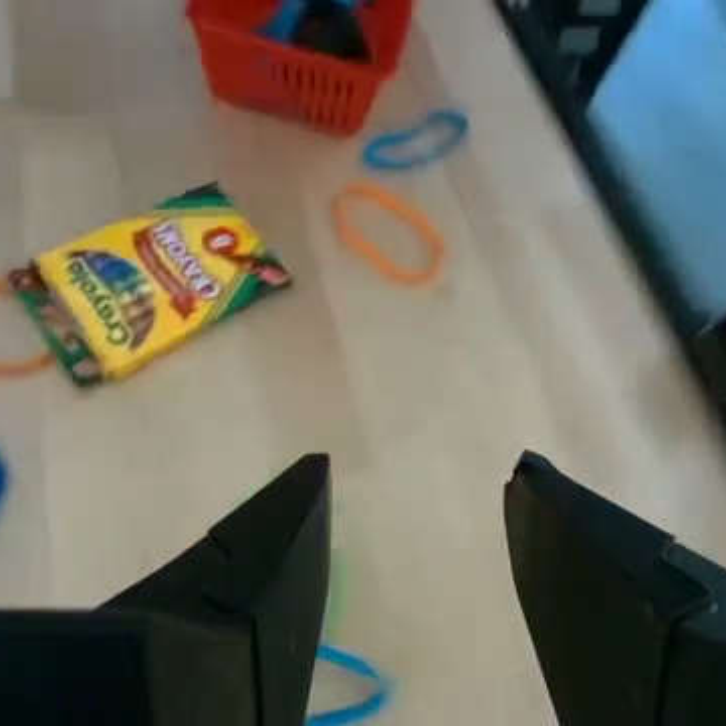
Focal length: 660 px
[request] From fingertips to the red basket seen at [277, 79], what's the distance, in cm? Tell me briefly.
[reply] Around 29.9 centimeters to the red basket.
